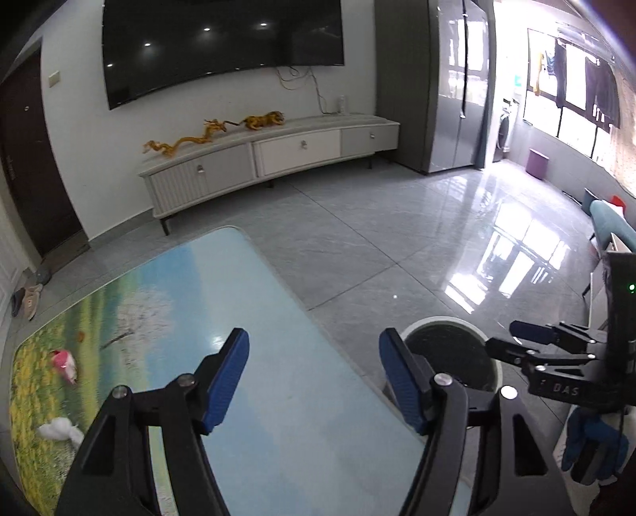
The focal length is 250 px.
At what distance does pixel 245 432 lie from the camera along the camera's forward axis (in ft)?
0.53

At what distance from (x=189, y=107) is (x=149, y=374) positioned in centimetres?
149.3

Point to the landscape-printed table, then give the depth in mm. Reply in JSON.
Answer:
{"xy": [278, 397], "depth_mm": 187}

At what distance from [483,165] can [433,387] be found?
2.75m

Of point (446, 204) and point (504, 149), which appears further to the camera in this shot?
point (504, 149)

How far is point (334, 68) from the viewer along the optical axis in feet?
4.46

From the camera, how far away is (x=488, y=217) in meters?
1.27

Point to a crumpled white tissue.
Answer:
(60, 431)

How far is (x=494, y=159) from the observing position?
7.139 feet

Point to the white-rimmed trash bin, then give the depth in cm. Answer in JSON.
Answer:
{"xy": [449, 322], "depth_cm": 45.3}

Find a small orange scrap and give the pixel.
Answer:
(82, 336)

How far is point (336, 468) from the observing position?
13.9 cm

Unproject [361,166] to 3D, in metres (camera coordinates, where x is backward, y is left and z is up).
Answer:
(-1.780, -0.367, 0.791)

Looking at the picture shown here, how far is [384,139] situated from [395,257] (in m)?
1.15

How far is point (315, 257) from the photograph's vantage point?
1023 millimetres

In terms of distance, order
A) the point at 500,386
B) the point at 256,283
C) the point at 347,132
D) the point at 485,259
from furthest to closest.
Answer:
1. the point at 347,132
2. the point at 485,259
3. the point at 500,386
4. the point at 256,283

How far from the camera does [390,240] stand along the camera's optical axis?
1.10 metres

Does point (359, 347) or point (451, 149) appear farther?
point (451, 149)

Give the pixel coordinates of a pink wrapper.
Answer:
(64,363)

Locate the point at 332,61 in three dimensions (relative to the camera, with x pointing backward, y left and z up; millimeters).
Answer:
(-1255, -121, 1444)

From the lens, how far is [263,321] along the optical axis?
24.5cm

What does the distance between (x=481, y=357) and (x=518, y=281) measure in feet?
2.55

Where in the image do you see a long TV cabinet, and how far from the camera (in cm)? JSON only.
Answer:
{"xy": [278, 155], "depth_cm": 132.7}
